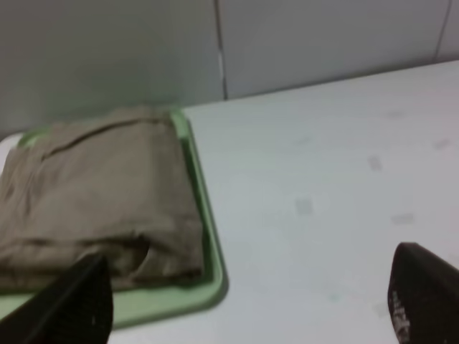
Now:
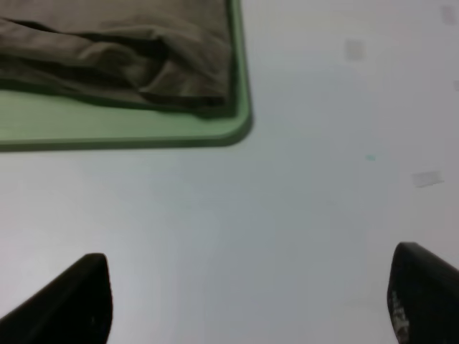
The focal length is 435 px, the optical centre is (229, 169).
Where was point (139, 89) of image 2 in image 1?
[128, 276]
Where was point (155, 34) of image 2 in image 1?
[137, 231]
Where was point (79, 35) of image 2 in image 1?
[77, 243]
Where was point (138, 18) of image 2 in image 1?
[123, 220]
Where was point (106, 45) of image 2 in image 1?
[98, 246]
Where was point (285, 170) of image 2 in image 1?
[263, 322]
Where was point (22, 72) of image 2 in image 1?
[30, 280]
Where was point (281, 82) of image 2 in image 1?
[247, 243]
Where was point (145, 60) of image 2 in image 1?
[131, 251]
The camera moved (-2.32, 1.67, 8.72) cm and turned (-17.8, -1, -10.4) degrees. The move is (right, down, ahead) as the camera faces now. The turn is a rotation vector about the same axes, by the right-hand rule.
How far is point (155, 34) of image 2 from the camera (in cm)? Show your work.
In image 1: (137, 231)
Lens distortion: small
Without the rotation = (137, 231) rotated by (17.8, 1, 10.4) degrees = (147, 78)
Disparity in y = 78 - 34 = 44 px
Pixels from centre = 78 - 169 = -91 px
Depth = (focal length * move down - pixels from centre * move ahead) / disparity = (435 * 1.67 - (-91) * 8.72) / 44 = (726.45 - (-793.52)) / 44 = 1519.97 / 44 = 34.5 cm
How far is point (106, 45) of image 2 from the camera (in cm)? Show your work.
In image 1: (98, 246)
Lens distortion: small
Without the rotation = (98, 246) rotated by (17.8, 1, 10.4) degrees = (107, 86)
Disparity in y = 86 - 45 = 41 px
Pixels from centre = 86 - 169 = -83 px
Depth = (focal length * move down - pixels from centre * move ahead) / disparity = (435 * 1.67 - (-83) * 8.72) / 41 = (726.45 - (-723.76)) / 41 = 1450.21 / 41 = 35.4 cm
